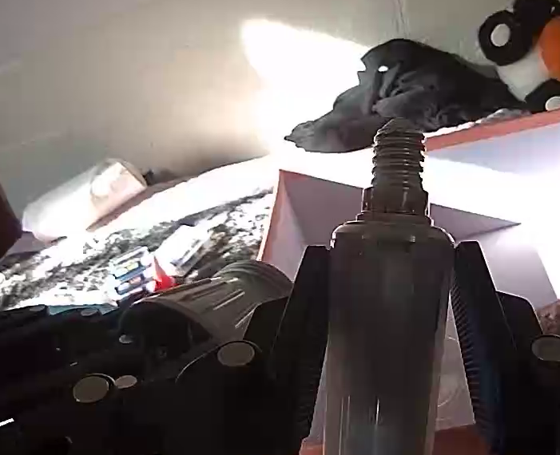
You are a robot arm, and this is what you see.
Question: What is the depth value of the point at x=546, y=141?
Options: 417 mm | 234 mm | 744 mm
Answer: 417 mm

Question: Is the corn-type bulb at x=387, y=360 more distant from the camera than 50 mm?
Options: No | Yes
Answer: Yes

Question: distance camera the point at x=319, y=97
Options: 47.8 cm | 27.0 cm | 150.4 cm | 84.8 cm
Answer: 84.8 cm

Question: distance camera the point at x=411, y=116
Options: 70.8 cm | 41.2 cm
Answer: 70.8 cm

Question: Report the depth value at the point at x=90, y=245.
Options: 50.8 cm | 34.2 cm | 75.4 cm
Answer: 75.4 cm

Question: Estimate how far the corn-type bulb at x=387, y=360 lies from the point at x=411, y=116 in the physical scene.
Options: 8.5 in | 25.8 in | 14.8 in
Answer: 25.8 in

